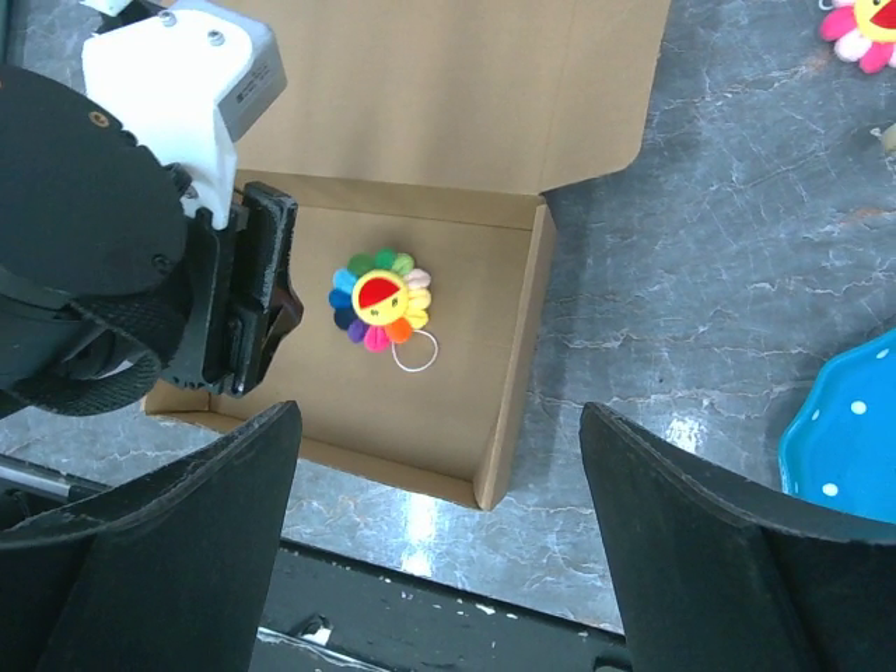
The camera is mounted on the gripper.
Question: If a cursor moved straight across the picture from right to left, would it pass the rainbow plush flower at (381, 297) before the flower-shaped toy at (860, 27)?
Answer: no

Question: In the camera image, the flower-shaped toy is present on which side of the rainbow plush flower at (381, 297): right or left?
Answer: right

